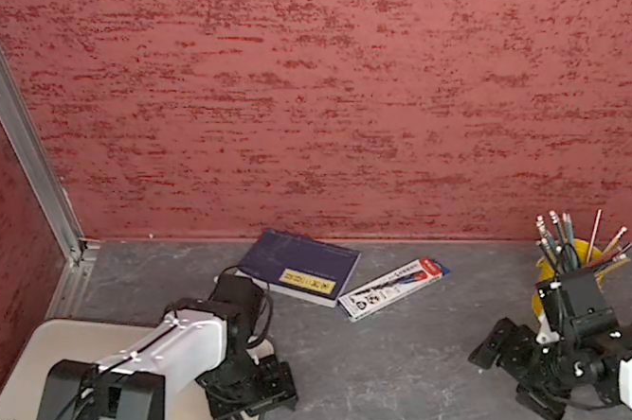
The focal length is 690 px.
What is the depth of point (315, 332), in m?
1.112
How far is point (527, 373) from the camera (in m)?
0.815
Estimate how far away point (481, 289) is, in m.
1.172
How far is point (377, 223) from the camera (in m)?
1.247
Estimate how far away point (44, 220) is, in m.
1.190
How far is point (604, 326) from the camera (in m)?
0.727
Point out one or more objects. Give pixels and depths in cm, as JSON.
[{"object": "white red pen package", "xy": [409, 278], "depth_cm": 116.2}]
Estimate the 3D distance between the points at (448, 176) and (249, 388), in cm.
51.7
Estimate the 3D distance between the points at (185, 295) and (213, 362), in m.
0.471
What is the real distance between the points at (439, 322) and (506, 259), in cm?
19.1
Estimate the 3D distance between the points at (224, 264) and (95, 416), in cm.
64.0
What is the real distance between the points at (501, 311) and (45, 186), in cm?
79.0
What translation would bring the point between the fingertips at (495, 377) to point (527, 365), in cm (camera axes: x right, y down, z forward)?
1.9, -2.6, -10.8
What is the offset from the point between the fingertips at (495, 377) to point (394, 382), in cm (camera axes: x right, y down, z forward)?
-13.1, 2.1, 13.0
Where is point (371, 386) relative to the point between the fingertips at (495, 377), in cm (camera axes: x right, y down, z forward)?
-16.6, 2.6, 12.7
